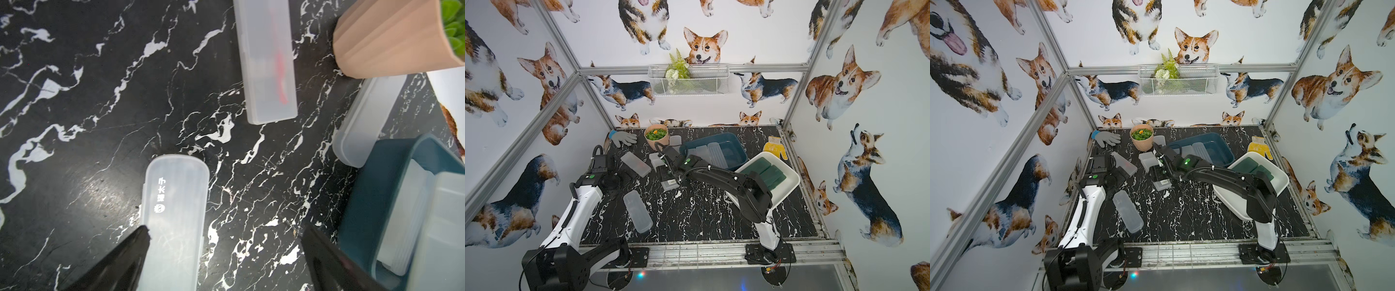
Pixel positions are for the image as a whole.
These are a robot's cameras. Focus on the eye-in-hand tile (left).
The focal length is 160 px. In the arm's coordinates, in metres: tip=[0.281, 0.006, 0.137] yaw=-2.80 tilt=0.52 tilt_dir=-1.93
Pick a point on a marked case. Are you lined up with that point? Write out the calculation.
Marked case: at (176, 214)
Spot straight below the gripper: (195, 178)
Offset right in the picture: about -0.023 m
Offset up in the picture: about -0.038 m
Picture right, in the arm's axes = (cos(yaw), sin(yaw)) = (cos(-2.80), sin(-2.80)) = (-0.942, -0.335)
Picture up, in the arm's axes = (-sin(yaw), cos(yaw)) = (0.335, -0.942)
Move = offset right * picture right + offset up * picture up = -0.023 * (-0.942, -0.335) + (-0.038) * (0.335, -0.942) = (0.009, 0.044) m
Target = tip + move = (0.281, 0.006) + (0.009, 0.044) = (0.290, 0.050) m
Distance to move = sqrt(0.009^2 + 0.044^2) = 0.045 m
Lined up (within 0.02 m)? 0.045 >= 0.02, so no
